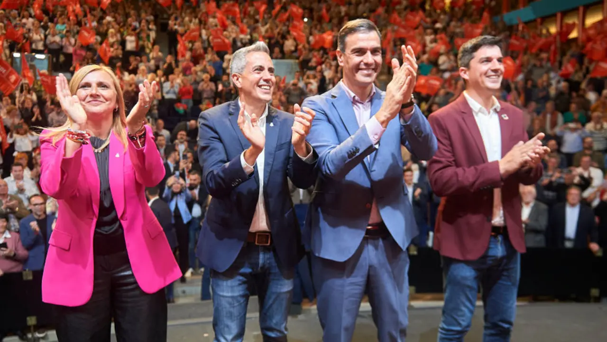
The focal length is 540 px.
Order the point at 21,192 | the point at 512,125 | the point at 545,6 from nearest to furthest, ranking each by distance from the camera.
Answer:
the point at 512,125 → the point at 21,192 → the point at 545,6

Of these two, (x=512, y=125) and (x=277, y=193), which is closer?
(x=277, y=193)

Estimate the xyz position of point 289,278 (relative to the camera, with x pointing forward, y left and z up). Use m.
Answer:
(2.26, 0.06, -0.45)

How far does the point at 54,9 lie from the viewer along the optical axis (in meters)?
9.21

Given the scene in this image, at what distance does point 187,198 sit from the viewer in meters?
5.75

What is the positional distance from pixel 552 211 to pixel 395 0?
9656mm

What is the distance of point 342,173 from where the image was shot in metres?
2.03

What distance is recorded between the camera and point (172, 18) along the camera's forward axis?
36.8 ft

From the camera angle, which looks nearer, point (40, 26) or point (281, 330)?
point (281, 330)

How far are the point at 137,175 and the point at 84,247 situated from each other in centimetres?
32

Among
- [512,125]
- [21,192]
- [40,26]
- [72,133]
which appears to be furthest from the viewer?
[40,26]

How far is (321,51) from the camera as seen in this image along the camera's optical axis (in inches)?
444

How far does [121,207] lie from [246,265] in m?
0.56

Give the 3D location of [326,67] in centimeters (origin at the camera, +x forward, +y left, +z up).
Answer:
(1038, -44, 197)

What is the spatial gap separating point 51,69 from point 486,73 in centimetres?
787

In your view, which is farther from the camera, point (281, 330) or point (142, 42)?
point (142, 42)

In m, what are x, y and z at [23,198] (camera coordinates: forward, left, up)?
(5.46, 2.81, -0.27)

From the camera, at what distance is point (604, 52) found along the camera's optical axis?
938cm

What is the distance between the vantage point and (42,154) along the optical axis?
1966 millimetres

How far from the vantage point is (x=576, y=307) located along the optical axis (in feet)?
14.0

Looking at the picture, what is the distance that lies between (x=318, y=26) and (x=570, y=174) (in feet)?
24.6

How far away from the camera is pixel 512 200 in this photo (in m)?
2.60

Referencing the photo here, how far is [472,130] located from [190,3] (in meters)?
10.9
